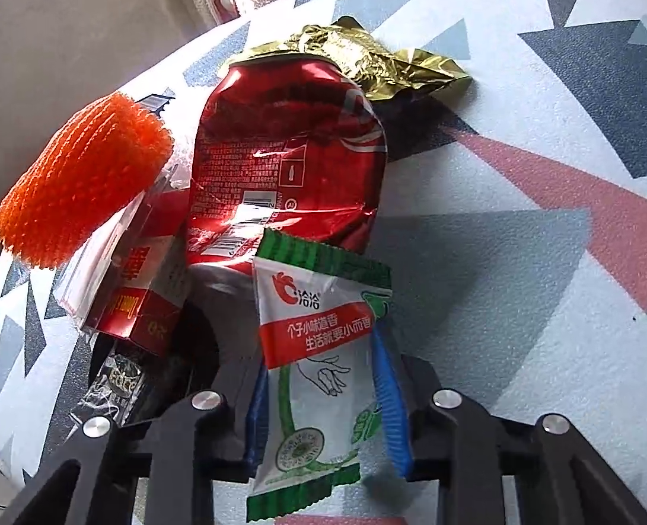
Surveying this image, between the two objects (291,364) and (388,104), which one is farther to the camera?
(388,104)

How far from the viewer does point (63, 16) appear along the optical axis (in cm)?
70.9

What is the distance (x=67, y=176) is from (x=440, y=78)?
0.204 m

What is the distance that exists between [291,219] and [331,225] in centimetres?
1.8

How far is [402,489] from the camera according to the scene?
0.117m

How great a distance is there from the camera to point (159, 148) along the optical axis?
163 mm

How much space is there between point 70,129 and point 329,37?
0.173 metres

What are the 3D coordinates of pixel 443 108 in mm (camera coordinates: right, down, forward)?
(69, -88, 190)

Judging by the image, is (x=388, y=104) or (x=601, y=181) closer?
(x=601, y=181)

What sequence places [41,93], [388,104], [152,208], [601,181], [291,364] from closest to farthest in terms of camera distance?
1. [291,364]
2. [601,181]
3. [152,208]
4. [388,104]
5. [41,93]

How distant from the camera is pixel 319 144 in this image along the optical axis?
0.459 ft

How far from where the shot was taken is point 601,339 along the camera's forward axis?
108 mm

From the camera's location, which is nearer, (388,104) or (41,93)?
(388,104)

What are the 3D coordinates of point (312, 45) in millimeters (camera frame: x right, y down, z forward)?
(-8, -145, 214)

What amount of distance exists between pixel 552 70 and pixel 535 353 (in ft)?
0.563

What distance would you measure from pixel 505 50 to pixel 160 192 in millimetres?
235

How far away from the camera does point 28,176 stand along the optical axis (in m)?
0.142

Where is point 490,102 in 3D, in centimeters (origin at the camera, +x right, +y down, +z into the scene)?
(9.5, -9.0, 17.7)

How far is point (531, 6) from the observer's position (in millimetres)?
202

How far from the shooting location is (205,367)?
168 mm

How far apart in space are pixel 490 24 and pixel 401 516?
30.4 centimetres

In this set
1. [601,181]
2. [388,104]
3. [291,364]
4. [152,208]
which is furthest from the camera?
[388,104]

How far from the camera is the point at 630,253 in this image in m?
0.113
